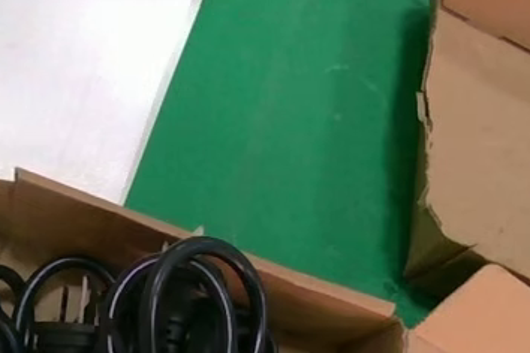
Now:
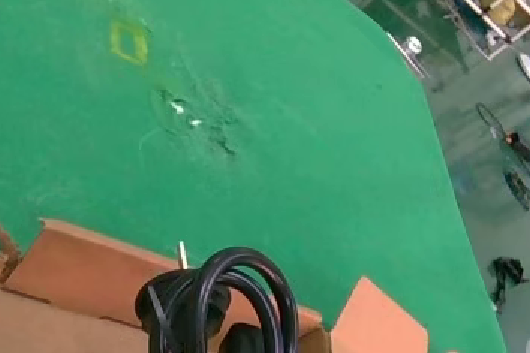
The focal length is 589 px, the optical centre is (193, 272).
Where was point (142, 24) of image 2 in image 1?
out of view
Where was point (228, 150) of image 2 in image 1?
out of view
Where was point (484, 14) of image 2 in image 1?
out of view
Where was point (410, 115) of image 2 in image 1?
out of view
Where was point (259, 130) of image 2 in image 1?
out of view
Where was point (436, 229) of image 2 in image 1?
out of view
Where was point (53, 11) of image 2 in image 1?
out of view
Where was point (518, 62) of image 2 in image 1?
out of view
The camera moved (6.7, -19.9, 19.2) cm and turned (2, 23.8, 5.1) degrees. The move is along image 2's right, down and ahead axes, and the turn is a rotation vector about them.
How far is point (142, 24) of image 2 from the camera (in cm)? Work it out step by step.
Same point in image 1: out of view, so can't triangulate
Depth by eye ≈ 46.0 cm
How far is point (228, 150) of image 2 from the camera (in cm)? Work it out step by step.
Same point in image 1: out of view, so can't triangulate
Depth by eye ≈ 45.6 cm
